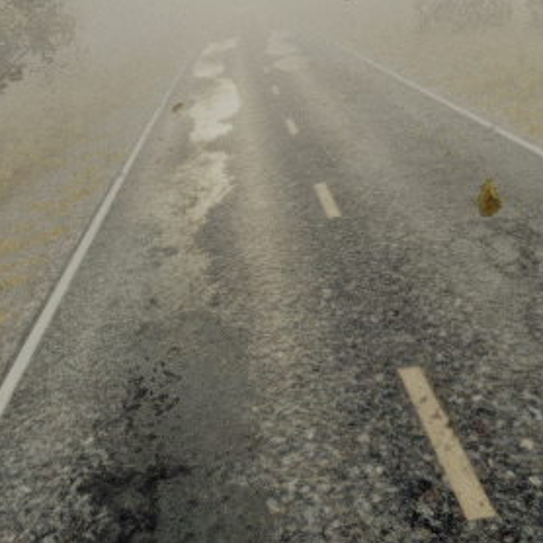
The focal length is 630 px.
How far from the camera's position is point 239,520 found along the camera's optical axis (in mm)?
4236

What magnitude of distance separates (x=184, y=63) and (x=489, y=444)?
28.3m

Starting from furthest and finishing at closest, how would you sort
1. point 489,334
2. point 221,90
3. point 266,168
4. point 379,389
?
point 221,90
point 266,168
point 489,334
point 379,389

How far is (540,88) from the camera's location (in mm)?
13895

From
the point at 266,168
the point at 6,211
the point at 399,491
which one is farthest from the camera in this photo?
the point at 6,211

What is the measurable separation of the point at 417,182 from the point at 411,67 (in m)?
12.0

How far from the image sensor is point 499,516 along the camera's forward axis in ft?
13.1

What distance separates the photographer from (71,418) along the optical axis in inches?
216

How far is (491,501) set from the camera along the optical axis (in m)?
4.09

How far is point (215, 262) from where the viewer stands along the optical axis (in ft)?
25.4

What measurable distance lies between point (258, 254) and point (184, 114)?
1052 centimetres

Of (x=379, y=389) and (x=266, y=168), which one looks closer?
(x=379, y=389)

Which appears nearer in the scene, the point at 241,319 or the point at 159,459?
the point at 159,459

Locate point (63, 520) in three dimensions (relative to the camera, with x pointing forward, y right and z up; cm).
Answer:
(450, -142, -163)

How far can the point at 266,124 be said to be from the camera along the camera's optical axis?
46.5 ft

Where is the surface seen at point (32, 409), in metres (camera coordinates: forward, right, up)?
(5.73, -2.13, -1.17)

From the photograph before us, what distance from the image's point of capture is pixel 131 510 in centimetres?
446

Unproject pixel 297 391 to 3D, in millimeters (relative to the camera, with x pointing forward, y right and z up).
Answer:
(5279, 200, -917)

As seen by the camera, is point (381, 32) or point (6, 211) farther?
point (381, 32)

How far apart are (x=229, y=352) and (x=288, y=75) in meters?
16.3

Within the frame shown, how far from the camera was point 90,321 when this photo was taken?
699cm

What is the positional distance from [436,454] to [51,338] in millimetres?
4207
